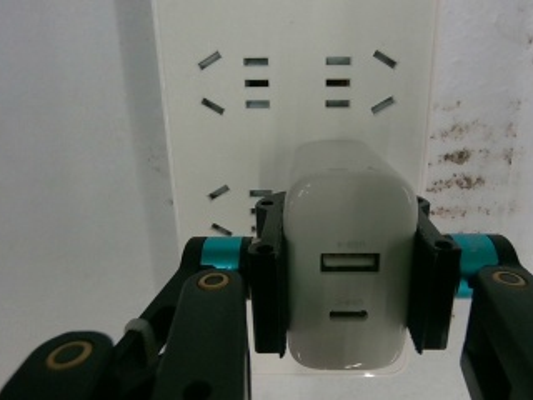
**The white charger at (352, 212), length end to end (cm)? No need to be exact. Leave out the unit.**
7

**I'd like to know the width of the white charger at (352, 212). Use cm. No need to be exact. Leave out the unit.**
3

